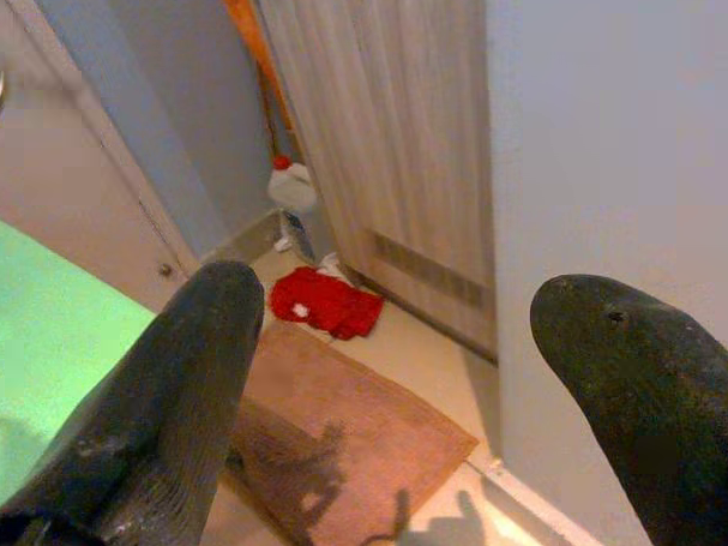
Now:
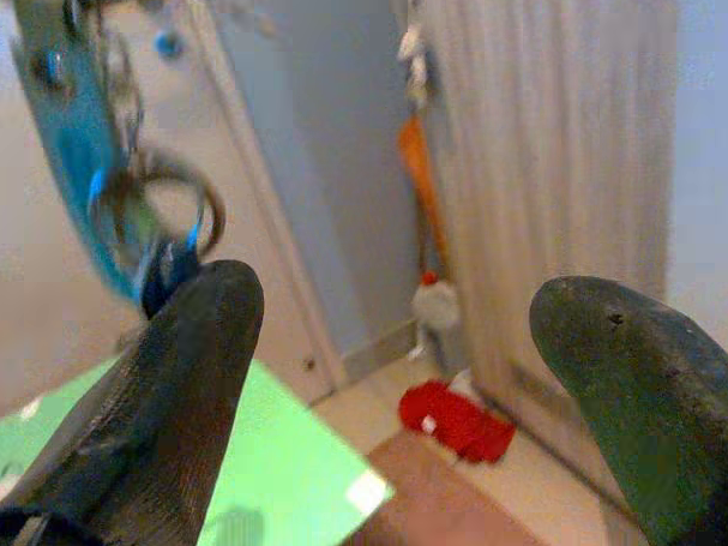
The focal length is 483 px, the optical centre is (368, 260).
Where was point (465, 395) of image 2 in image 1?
[334, 278]
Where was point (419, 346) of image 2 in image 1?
[284, 236]
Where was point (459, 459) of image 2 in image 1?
[333, 338]
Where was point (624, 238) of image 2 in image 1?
[463, 76]
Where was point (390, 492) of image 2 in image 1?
hidden
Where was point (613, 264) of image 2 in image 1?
[455, 108]
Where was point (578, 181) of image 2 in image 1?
[414, 15]
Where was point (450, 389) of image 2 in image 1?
[318, 274]
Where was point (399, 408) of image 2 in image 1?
[270, 302]
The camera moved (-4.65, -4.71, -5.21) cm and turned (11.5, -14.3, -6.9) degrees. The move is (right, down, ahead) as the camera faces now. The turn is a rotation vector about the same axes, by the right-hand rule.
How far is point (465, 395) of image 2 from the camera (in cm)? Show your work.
Same point in image 1: (334, 278)
Lens distortion: small
With the camera's turn undone = (334, 278) rotated by (-11.5, 14.3, 6.9) degrees = (448, 381)
Parallax in x = 448 - 465 = -17 px
Pixels from centre = 448 - 368 = 80 px
Depth = (focal length · move right - pixels from centre · move ahead) / parallax = (483 · (-4.65) - 80 · (-5.21)) / (-17) = (-2245.95 - (-416.8)) / (-17) = -1829.15 / (-17) = 107.6 cm
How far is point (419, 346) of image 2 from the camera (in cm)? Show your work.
Same point in image 1: (284, 236)
Lens distortion: small
With the camera's turn undone = (284, 236) rotated by (-11.5, 14.3, 6.9) degrees = (403, 331)
Parallax in x = 403 - 419 = -16 px
Pixels from centre = 403 - 368 = 35 px
Depth = (focal length · move right - pixels from centre · move ahead) / parallax = (483 · (-4.65) - 35 · (-5.21)) / (-16) = (-2245.95 - (-182.35)) / (-16) = -2063.6 / (-16) = 129.0 cm
